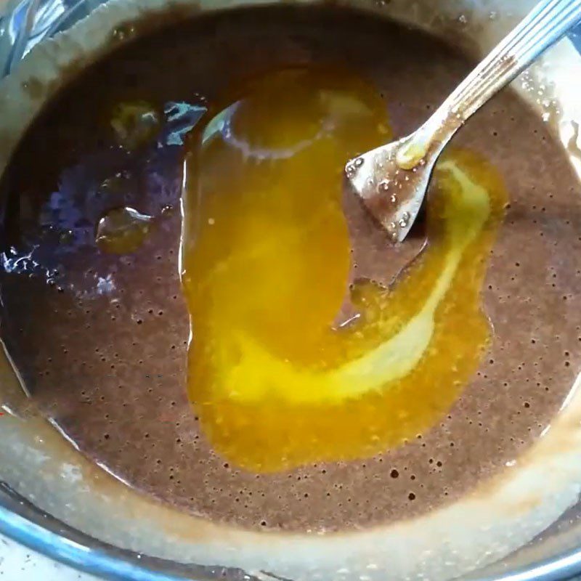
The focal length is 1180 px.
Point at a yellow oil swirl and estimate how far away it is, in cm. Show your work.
Position in the image: (303, 281)
Endpoints: (292, 72), (344, 458)
Size in pixels = √((344 − 292)² + (458 − 72)²) = 389 px
Physical size ≈ 11.5 cm
Distance = focal length × physical size ÷ size in pixels = 1180 × 11.5 ÷ 389 = 34.9 cm
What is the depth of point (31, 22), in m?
0.355
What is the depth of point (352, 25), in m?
0.373
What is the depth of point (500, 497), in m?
0.335
